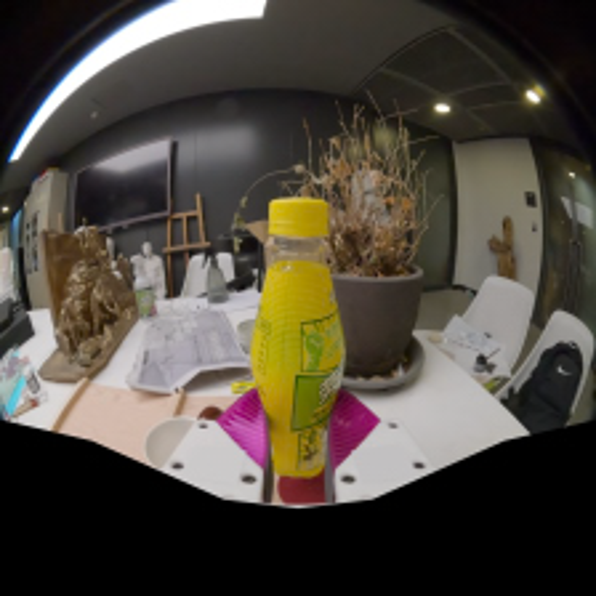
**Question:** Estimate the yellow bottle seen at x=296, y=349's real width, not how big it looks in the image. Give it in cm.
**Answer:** 4.2 centimeters

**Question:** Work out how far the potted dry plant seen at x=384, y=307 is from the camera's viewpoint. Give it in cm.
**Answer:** 34.5 centimeters

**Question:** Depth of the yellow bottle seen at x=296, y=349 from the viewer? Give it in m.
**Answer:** 0.100 meters

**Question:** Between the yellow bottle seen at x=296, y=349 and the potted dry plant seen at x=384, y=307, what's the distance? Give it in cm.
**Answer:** 27.9 centimeters

